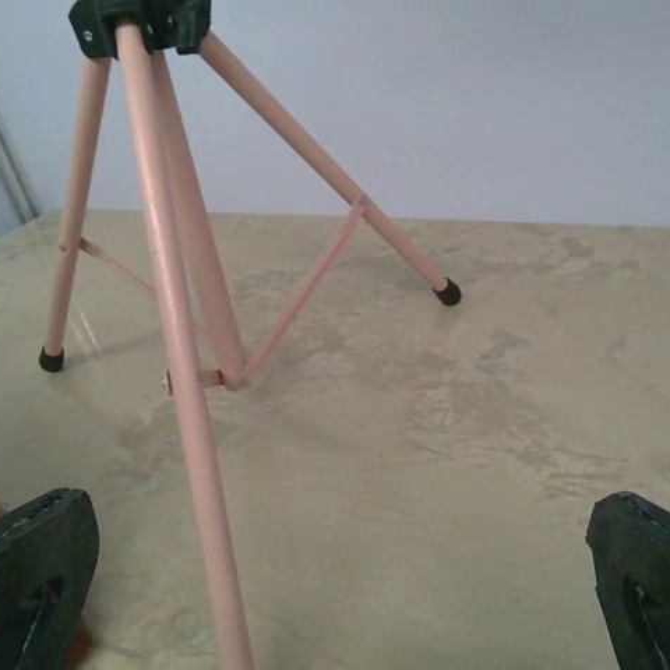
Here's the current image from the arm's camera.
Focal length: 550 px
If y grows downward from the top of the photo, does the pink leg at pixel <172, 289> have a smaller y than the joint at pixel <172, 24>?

no

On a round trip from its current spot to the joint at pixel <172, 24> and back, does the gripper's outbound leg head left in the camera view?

yes

